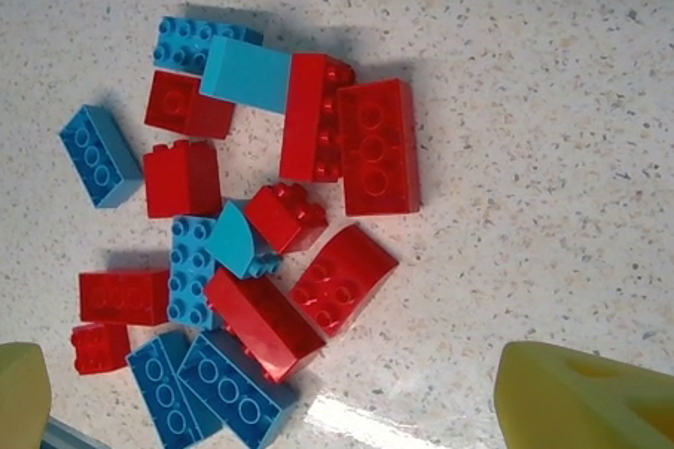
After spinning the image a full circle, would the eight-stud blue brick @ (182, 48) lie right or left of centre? left
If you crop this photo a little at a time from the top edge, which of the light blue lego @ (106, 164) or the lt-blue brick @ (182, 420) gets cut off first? the light blue lego
